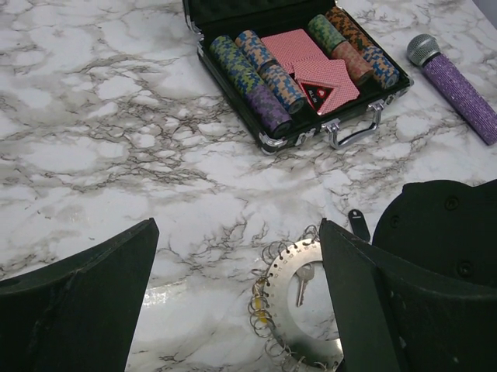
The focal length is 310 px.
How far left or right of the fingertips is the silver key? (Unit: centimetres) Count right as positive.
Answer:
7.1
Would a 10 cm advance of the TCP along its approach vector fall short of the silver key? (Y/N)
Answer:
N
